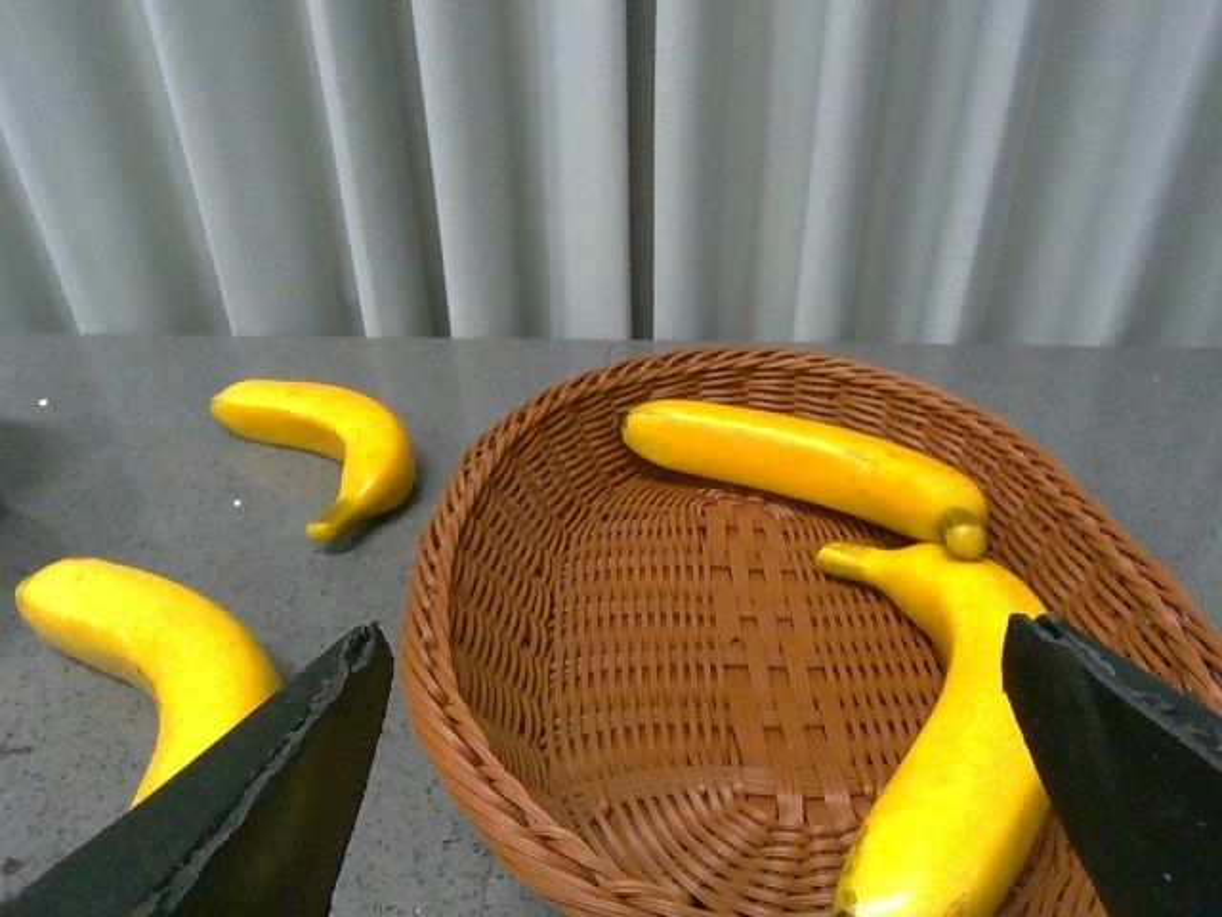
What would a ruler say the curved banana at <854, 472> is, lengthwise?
7.0 in.

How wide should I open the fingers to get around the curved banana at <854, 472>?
1.5 in.

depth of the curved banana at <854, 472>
14.0 in.

